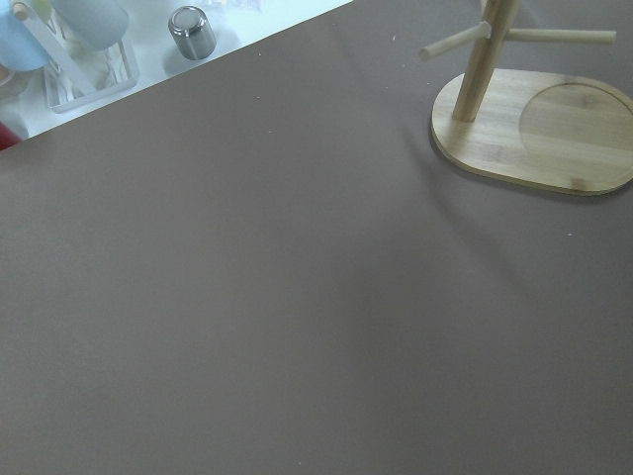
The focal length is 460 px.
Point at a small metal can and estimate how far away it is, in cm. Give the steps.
Pixel: (190, 29)
Edge pixels: (175, 40), (208, 25)
Apparent size = √((208 - 175)² + (40 - 25)²) = 36 px
Actual size ≈ 5.6 cm
Depth = focal length · actual size / apparent size = 460 · 5.6 / 36 = 71.6 cm
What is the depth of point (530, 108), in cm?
48.9
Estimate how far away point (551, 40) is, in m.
0.359
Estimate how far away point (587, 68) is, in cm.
50.8
